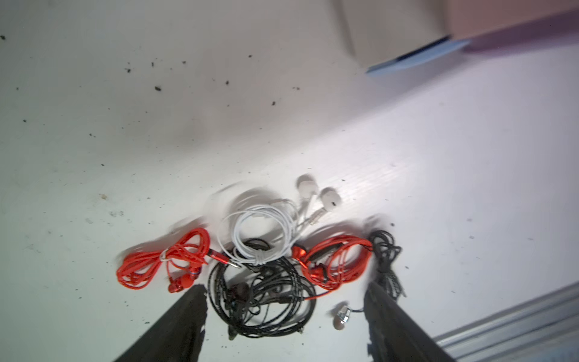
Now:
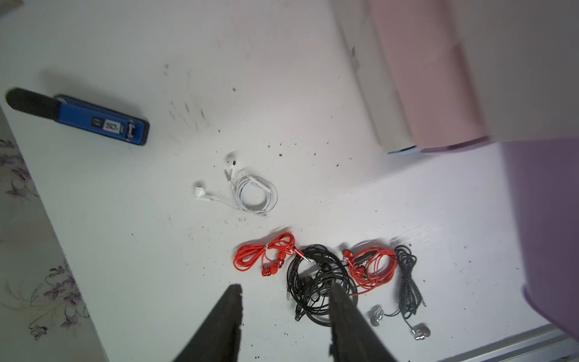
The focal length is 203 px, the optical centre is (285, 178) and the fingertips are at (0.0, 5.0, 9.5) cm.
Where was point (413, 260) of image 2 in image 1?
[396, 251]
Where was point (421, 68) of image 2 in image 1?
out of view
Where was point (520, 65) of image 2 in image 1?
out of view
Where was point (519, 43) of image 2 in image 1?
out of view
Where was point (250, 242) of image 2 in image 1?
[141, 246]
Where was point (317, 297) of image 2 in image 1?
[257, 310]
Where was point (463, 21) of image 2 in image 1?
out of view
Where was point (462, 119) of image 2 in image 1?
out of view
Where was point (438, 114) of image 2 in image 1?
out of view
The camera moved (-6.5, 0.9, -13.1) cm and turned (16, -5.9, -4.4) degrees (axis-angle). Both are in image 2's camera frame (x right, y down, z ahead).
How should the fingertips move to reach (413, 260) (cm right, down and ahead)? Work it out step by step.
Match in image 1: (396, 251)
Lens distortion: small
With the camera's turn undone = (396, 251) rotated by (-16, 5.9, 4.4) degrees = (438, 345)
Shift in y = 345 - 260 = 85 px
Pixels from centre = 345 - 178 = 167 px
Depth = (focal length · move down - pixels from centre · move ahead) / shift = (203 · 0.9 - 167 · (-13.1)) / 85 = (182.7 - (-2187.7)) / 85 = 2370.4 / 85 = 27.9 cm
Right of the camera ≈ 17.6 cm
Down from the camera ≈ 10.6 cm
From the fingertips = (right, down, depth) - fingertips = (17.6, 10.6, 27.9) - (0.0, 5.0, 9.5) = (17.6, 5.6, 18.4) cm
Between the fingers? no
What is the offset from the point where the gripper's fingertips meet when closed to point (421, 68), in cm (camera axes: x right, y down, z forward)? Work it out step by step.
Match in image 1: out of view, so can't triangulate
Estimated depth ≈ 15.9 cm
Right of the camera ≈ 10.6 cm
Down from the camera ≈ -8.0 cm
From the fingertips = (right, down, depth) - fingertips = (10.6, -8.0, 15.9) - (0.0, 5.0, 9.5) = (10.6, -13.0, 6.4) cm
Between the fingers? no
